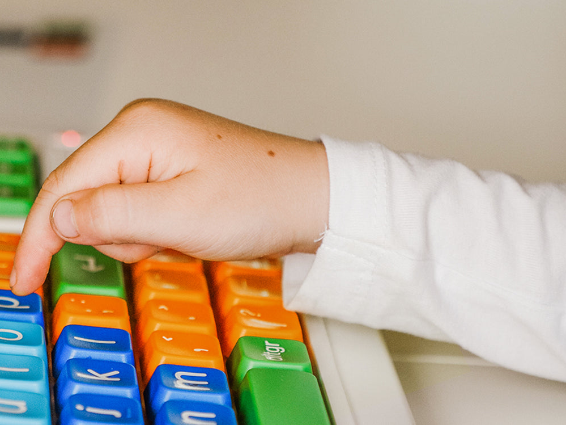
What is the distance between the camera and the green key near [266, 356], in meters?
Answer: approx. 0.305 m
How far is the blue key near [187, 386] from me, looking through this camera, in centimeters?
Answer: approx. 29.1 cm
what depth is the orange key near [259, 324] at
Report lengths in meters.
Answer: approx. 0.316 m
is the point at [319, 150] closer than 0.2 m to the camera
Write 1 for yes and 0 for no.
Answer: 0
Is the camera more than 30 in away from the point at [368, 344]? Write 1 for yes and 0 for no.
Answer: 0
